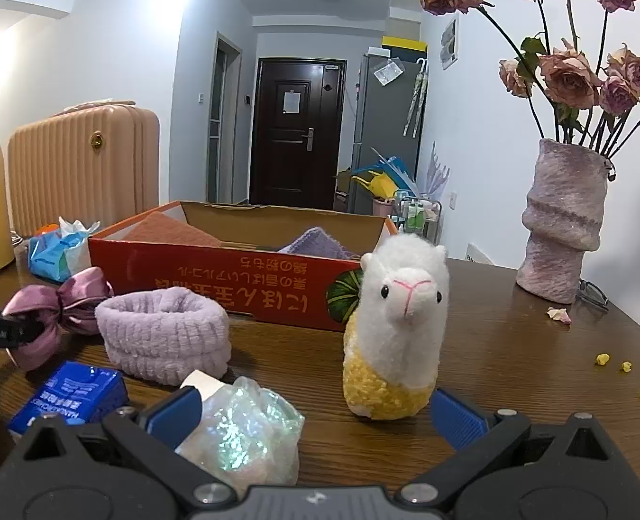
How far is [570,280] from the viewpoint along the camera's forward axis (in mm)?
442

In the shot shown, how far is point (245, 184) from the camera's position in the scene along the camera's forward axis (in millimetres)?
4672

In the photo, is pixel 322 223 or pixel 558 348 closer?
pixel 558 348

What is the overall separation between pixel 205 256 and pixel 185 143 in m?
2.930

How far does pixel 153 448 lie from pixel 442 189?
2159 millimetres

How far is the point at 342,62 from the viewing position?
4190 millimetres

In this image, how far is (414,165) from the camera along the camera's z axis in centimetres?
289.6

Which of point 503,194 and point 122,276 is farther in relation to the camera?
point 503,194

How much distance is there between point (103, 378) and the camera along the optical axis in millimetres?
184

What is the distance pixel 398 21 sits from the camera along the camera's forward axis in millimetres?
3046

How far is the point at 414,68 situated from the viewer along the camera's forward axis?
8.627ft

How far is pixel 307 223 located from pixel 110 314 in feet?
1.118

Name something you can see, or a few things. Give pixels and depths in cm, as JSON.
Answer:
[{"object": "iridescent bag", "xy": [246, 434], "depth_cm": 13.3}, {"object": "blue pack", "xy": [75, 391], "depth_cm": 16.7}]

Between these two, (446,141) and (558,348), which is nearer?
(558,348)

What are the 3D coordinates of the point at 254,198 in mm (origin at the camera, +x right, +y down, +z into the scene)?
(-920, -883, 4899)

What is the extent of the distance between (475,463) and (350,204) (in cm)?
310.8

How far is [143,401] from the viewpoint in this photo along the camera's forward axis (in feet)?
0.669

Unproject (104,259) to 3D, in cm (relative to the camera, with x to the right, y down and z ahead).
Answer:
(-22.4, -0.7, 32.1)
